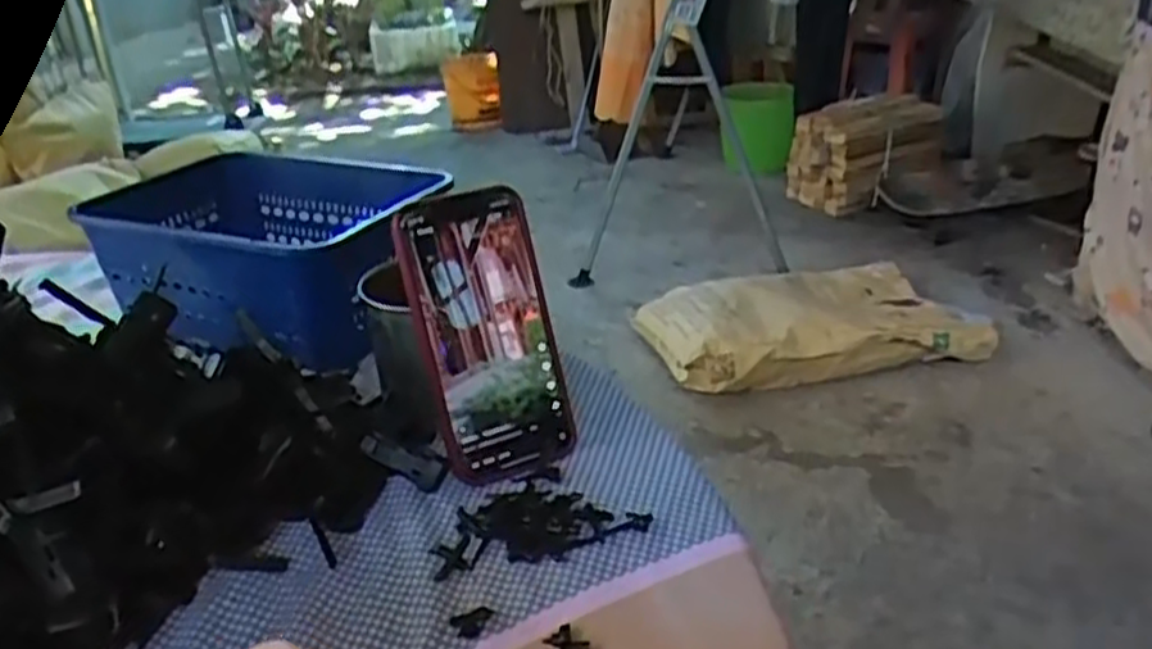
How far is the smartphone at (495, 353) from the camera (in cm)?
52.3
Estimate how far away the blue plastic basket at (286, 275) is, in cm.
71.4
